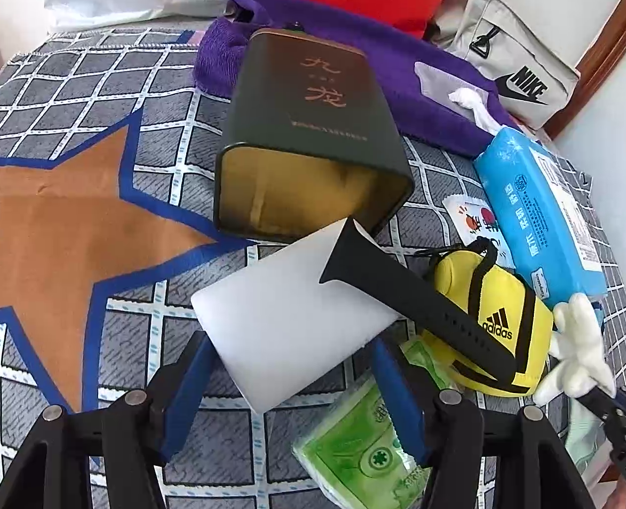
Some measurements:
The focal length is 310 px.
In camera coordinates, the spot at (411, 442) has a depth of 6.8 cm.
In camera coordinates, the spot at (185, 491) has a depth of 8.6 cm.
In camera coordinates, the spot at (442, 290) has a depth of 14.1 cm.
